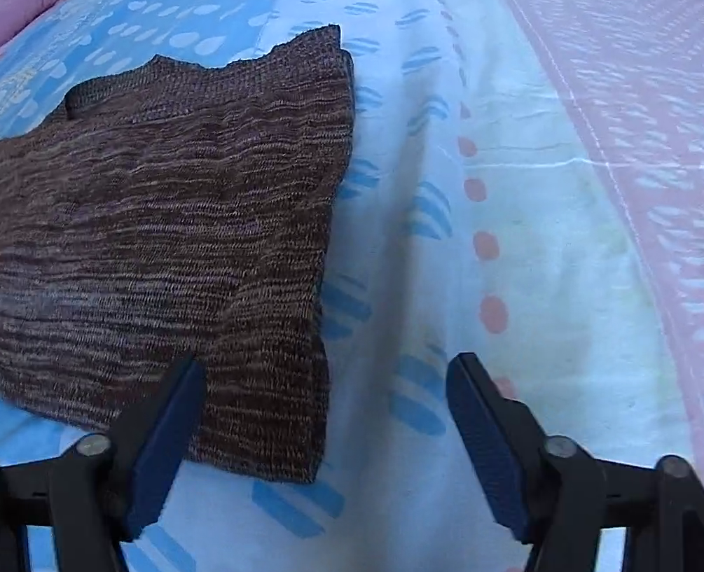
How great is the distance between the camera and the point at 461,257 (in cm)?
17.0

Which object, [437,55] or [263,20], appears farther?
[263,20]

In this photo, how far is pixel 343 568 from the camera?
113 millimetres

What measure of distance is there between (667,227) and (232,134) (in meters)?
0.23

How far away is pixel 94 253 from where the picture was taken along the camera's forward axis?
0.18 m

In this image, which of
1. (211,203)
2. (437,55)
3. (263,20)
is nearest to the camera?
(211,203)

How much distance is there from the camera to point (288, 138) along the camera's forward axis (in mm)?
205

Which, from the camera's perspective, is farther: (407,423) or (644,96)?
(644,96)

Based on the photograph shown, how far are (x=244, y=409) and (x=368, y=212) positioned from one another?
10.3cm

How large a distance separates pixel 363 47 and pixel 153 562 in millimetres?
324

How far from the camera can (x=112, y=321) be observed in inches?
6.37

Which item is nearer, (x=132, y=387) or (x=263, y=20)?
(x=132, y=387)

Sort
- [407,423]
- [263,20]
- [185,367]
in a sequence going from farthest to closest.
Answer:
[263,20] → [407,423] → [185,367]

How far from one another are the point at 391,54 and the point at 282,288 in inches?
8.02

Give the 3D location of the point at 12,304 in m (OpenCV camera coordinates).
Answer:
(-0.175, 0.014, 0.172)

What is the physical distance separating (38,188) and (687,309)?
0.37 metres

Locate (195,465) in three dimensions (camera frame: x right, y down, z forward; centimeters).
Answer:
(-5.4, 6.5, 13.5)

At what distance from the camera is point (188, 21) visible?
0.38m

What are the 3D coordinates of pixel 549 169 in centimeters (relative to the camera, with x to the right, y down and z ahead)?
(9.8, -5.5, 19.0)

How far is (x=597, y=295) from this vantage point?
15.0 cm

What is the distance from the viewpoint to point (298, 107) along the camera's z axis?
0.22 metres

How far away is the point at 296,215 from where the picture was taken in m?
0.17

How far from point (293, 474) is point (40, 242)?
18.6 cm
